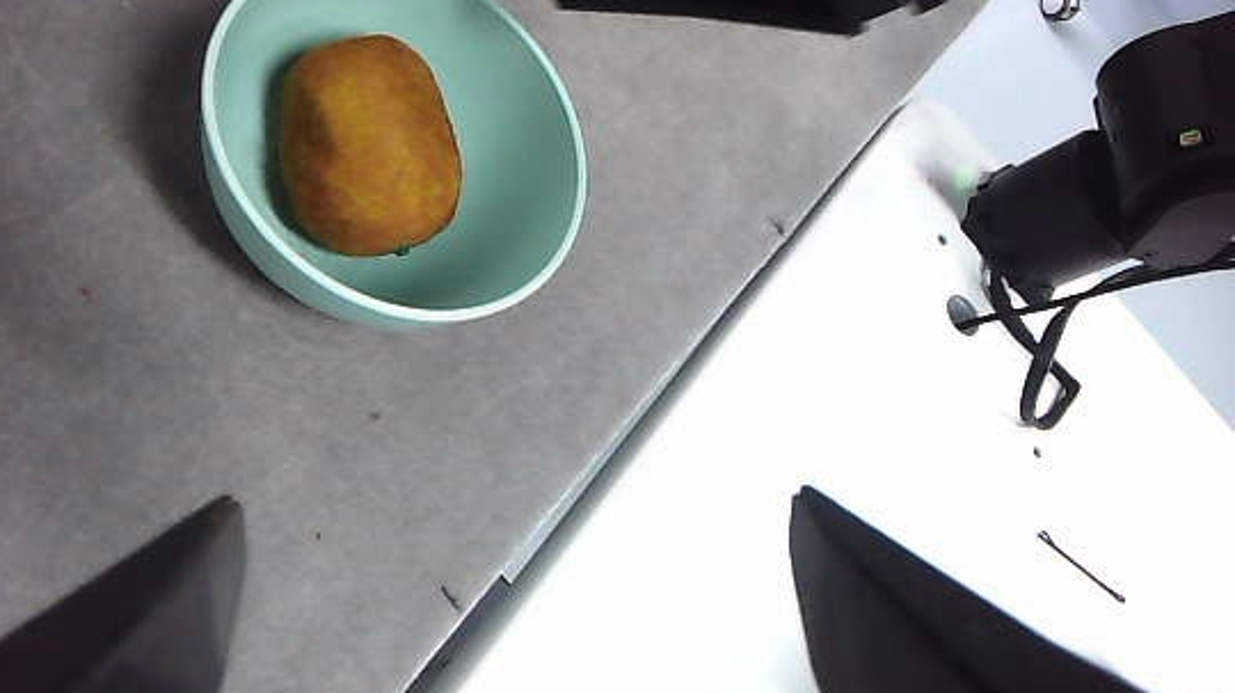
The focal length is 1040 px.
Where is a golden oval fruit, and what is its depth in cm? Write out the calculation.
Location: (369, 142)
Opposite edges: (352, 36), (383, 254)
Size in the image = √((383 − 352)² + (254 − 36)²) = 220 px
Physical size ≈ 6.8 cm
Distance from the camera = focal length × physical size ÷ size in the image = 1040 × 6.8 ÷ 220 = 32.1 cm
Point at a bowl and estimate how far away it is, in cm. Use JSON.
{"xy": [538, 211], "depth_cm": 33.8}
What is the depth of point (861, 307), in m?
0.451
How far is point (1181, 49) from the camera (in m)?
0.392
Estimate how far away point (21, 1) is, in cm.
31.6
